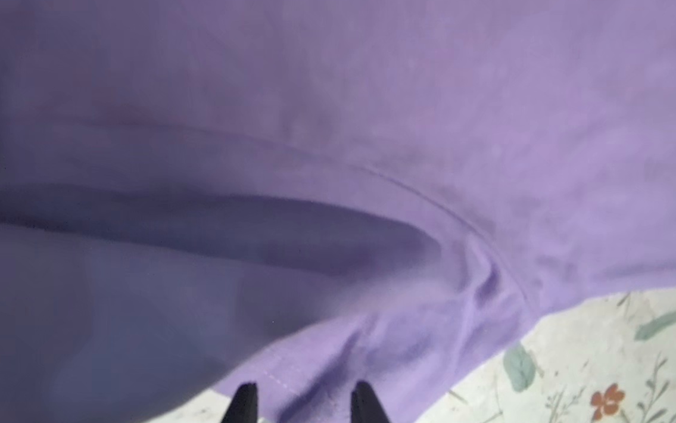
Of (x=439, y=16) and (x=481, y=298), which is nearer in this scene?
(x=439, y=16)

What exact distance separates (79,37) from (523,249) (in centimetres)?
14.1

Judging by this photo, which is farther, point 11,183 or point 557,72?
point 557,72

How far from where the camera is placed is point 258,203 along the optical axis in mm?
108

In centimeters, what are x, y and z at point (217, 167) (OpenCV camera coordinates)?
(-3.2, -1.1, 10.1)

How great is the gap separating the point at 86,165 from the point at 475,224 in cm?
11.2

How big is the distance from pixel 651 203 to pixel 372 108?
0.367 feet

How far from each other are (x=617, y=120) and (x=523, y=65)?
4.1cm

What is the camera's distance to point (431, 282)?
5.01 inches

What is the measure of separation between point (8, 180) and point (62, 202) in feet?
0.04

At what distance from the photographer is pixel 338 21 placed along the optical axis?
0.10 meters

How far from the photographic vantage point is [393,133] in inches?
4.46

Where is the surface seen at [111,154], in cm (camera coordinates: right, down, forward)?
(-5.5, -1.3, 9.2)

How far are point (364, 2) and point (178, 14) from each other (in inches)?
1.78

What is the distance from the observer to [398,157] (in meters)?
0.12

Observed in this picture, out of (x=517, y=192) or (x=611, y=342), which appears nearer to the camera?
(x=517, y=192)

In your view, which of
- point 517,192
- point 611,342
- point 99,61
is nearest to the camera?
point 99,61

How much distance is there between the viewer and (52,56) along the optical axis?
81 millimetres

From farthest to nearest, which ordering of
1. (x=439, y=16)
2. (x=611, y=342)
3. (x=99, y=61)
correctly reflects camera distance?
1. (x=611, y=342)
2. (x=439, y=16)
3. (x=99, y=61)

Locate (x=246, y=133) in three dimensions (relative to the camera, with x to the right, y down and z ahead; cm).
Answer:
(-2.4, -1.9, 10.1)

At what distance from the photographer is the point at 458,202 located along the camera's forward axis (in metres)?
0.13

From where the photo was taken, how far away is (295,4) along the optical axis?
0.306 feet

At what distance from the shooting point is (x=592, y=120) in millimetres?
130
